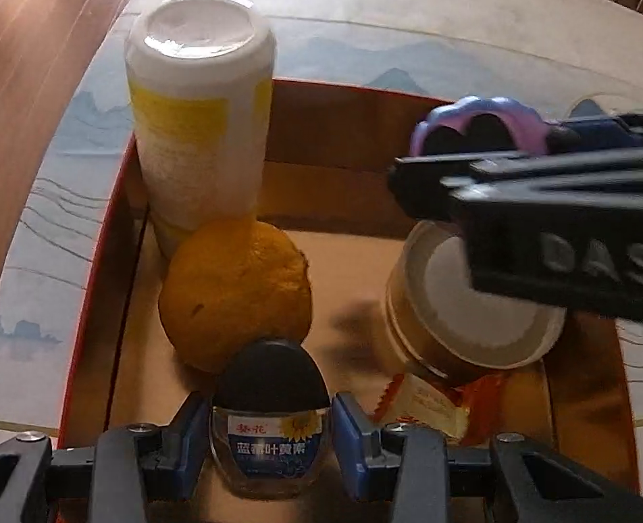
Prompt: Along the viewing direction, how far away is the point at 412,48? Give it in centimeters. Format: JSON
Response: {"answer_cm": 34.2}

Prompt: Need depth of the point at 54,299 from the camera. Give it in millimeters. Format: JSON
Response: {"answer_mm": 204}

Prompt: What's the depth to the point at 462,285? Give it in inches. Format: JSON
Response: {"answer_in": 8.1}

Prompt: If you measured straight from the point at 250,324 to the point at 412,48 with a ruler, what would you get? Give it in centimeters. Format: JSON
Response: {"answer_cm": 26.9}

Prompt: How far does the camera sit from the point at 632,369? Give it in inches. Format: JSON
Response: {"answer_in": 9.2}

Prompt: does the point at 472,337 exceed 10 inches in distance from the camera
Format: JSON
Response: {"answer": false}

